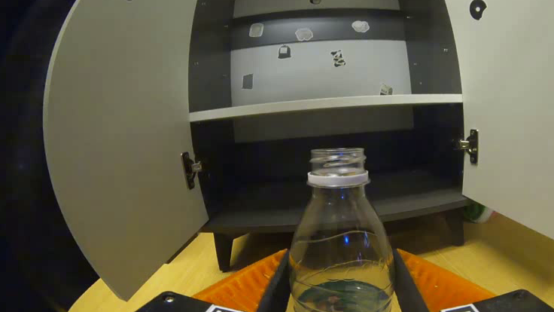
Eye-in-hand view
Am I right that the spot at <512, 126> is closer to the camera than the spot at <412, 195>, or not?
A. Yes
B. No
Answer: A. Yes
What distance is the spot at <173, 0> from the camera at?
A. 262 millimeters
B. 449 millimeters
Answer: A. 262 millimeters
Is the spot at <326, 119> more than 1300 millimeters from where the picture was taken?
A. No
B. Yes
Answer: A. No
Verify: the spot at <206, 44> has smaller depth from the camera than the spot at <494, 140>.
A. No
B. Yes
Answer: A. No
Does the spot at <152, 74> lie beyond 100 millimeters of the camera?
A. Yes
B. No
Answer: A. Yes
How far off is the spot at <206, 44> from the spot at <412, 195>?
A. 513 millimeters
B. 2329 millimeters
C. 1094 millimeters
Answer: A. 513 millimeters
